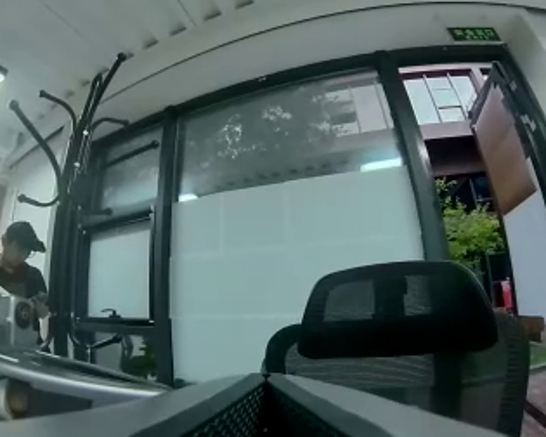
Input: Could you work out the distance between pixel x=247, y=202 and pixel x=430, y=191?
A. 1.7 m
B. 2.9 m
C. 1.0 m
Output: C
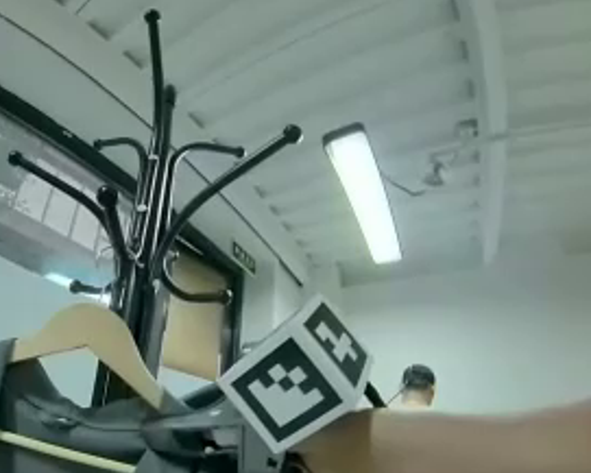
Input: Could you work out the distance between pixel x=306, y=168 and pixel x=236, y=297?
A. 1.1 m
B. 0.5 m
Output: A
